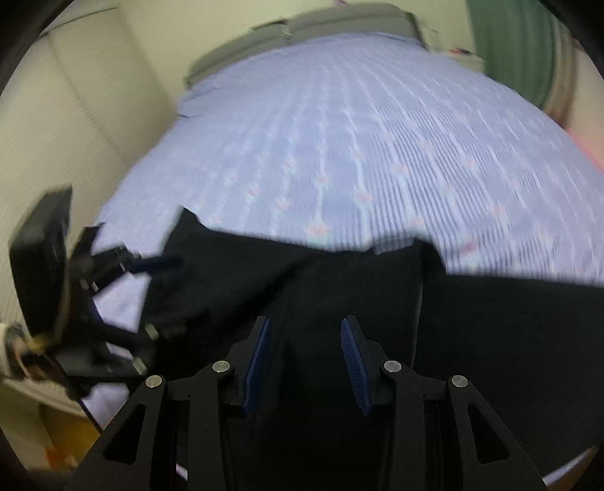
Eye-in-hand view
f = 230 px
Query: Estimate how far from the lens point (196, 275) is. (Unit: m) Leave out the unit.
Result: 0.252
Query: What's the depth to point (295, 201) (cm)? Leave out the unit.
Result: 32.0
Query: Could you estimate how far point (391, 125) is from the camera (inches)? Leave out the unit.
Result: 14.5
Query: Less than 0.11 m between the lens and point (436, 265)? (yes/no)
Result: no
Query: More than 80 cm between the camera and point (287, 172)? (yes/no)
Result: no
